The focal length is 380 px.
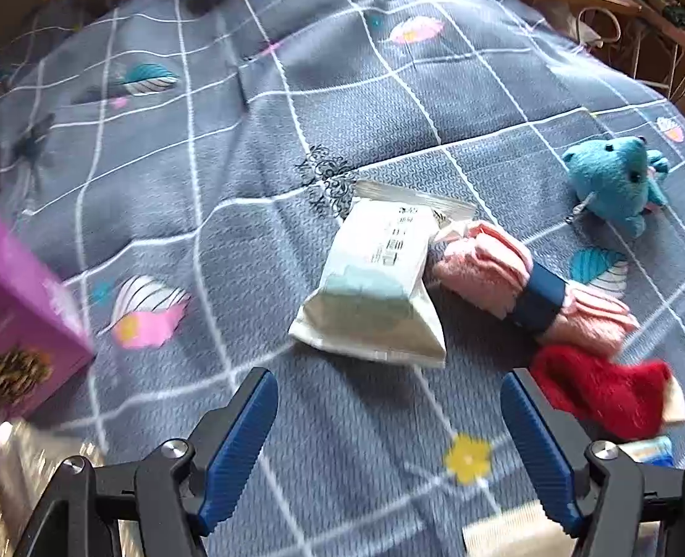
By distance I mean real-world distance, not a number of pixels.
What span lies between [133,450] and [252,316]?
11.3 centimetres

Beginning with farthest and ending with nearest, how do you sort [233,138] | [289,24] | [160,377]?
[289,24]
[233,138]
[160,377]

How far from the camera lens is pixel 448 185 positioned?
280mm

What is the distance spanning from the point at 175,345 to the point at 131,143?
8.94 inches

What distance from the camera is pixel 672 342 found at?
0.685 ft

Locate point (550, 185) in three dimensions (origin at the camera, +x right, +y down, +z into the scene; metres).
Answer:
(0.176, -0.080, 0.282)

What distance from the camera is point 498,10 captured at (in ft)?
1.529

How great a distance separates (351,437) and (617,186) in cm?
25.9

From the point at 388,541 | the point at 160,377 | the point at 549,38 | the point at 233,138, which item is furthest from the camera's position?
the point at 549,38

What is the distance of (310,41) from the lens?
33.4cm

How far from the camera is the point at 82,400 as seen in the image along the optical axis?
19.4cm

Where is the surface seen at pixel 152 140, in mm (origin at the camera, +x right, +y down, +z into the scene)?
(-185, -128, 315)

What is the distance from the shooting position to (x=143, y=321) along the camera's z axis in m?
0.218

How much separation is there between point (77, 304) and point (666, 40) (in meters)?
2.152

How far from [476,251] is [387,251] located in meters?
0.052

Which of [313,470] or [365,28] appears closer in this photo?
[313,470]

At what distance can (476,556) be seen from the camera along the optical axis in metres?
0.128

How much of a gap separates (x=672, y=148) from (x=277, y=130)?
47.1 centimetres

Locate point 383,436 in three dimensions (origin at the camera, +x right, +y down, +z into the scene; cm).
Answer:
(2.1, 8.6, 19.5)

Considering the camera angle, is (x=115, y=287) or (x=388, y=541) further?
(x=115, y=287)

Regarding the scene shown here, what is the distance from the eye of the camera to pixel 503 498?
17.2cm

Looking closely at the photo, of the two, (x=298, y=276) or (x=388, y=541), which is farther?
(x=298, y=276)

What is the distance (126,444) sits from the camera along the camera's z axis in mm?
184
